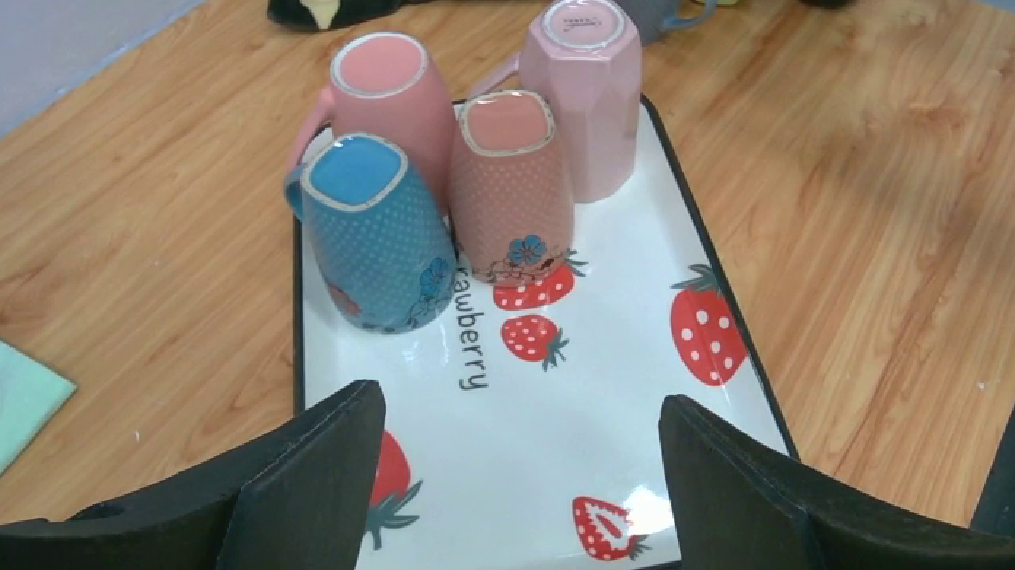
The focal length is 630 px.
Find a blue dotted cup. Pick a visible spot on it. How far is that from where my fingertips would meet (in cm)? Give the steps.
Where the fingertips would meet: pixel (515, 399), depth: about 14.9 cm
Blue dotted cup: pixel (359, 197), depth: about 31.4 cm
Ahead = object depth - fingertip depth = 31.4 - 14.9 = 16.5 cm
Right of the fingertips: about -7.9 cm
Down from the fingertips: about -8.0 cm
Total distance = sqrt(ahead^2 + right^2 + down^2) = sqrt(16.5^2 + (-7.9)^2 + (-8.0)^2) = 20.0 cm
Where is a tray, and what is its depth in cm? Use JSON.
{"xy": [522, 522], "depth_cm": 33.5}
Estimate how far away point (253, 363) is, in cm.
39.0
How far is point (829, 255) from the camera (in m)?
0.416
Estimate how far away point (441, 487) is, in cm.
34.5
